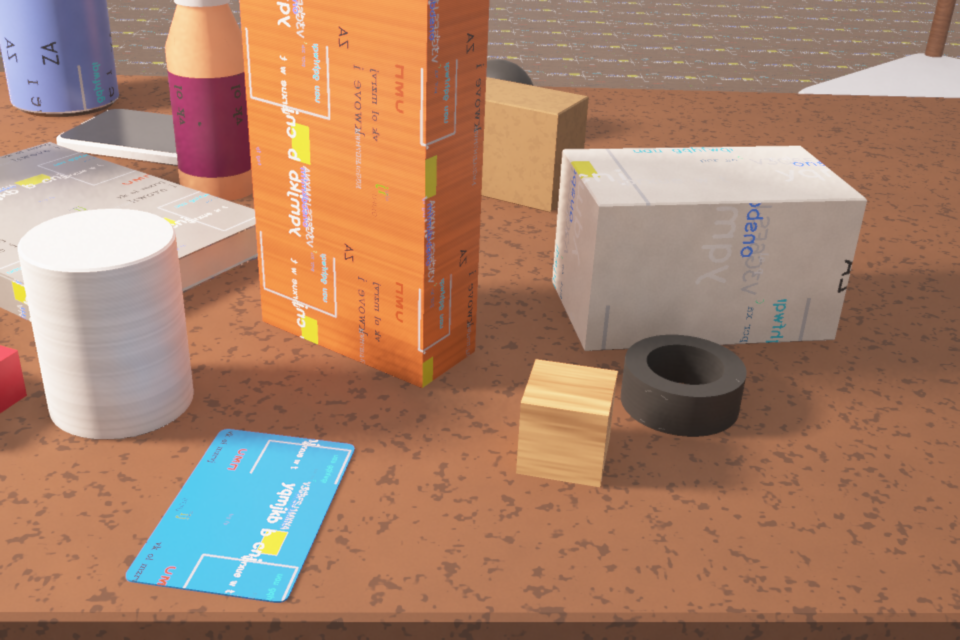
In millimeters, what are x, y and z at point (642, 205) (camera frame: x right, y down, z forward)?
(69, -48, 438)

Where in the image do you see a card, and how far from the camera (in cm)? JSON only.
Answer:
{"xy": [245, 517], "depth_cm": 35.9}

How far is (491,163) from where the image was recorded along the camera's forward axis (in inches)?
24.27

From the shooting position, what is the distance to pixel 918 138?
0.762m

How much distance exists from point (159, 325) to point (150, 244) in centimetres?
3.0

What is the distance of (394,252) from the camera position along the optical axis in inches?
16.34

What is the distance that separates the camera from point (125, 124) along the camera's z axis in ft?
2.286

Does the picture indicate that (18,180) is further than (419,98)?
Yes

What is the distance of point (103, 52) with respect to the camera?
73.0 centimetres

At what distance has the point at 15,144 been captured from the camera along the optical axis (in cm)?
67.8

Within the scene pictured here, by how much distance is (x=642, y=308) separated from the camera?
0.463m

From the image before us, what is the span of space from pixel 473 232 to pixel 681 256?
0.307 ft

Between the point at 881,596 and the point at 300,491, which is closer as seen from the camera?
the point at 881,596

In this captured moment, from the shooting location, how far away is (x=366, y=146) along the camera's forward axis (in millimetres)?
402

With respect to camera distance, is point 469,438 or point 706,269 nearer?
point 469,438

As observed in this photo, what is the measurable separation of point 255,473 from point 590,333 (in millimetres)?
165

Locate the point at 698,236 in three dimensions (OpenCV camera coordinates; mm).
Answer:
(95, -36, 449)

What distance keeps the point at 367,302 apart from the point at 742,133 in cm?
42.0
